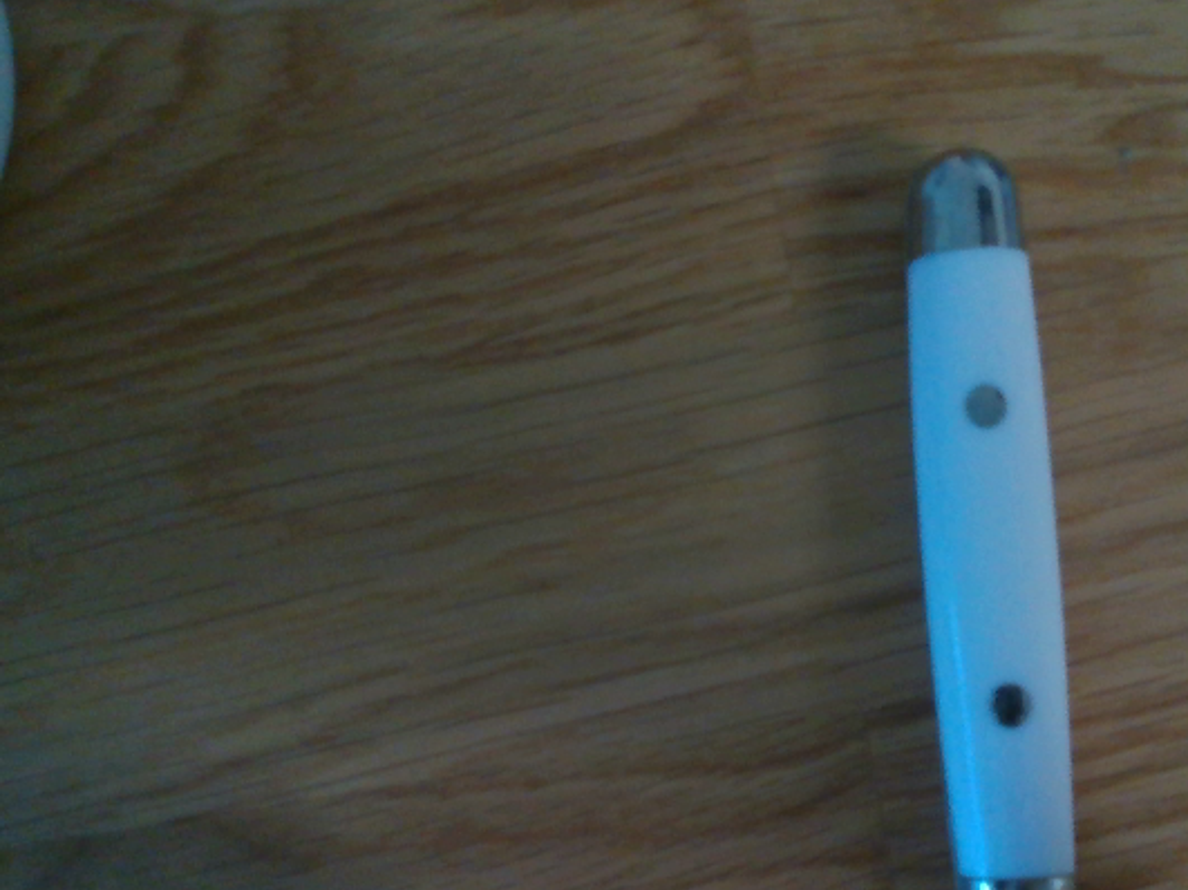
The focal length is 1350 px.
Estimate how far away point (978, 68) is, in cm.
16.7
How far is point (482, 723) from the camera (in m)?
0.16
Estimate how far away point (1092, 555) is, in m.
0.16
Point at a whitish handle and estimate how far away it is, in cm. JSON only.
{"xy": [981, 432], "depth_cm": 14.8}
